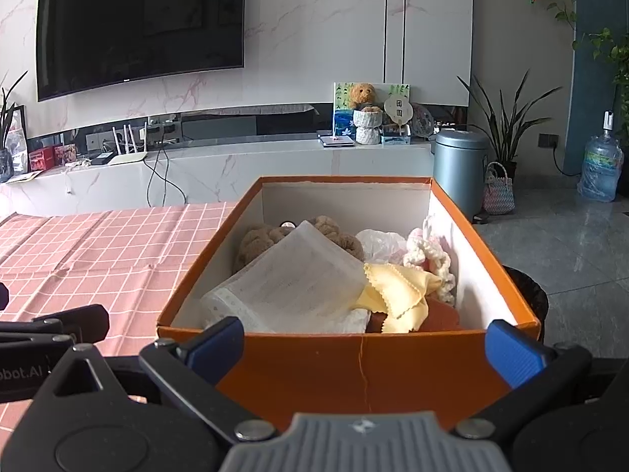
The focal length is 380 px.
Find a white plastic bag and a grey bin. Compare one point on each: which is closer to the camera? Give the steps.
White plastic bag: at (384, 245), depth ≈ 41.0 cm
Grey bin: at (459, 164), depth ≈ 157.0 cm
Depths: 41.0 < 157.0
Closer: white plastic bag
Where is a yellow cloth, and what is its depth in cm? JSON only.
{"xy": [398, 295], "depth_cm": 27.8}
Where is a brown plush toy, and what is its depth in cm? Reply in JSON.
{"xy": [258, 243], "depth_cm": 31.6}
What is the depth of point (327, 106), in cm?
182.6
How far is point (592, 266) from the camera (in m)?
1.319
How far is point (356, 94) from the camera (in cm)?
173.0
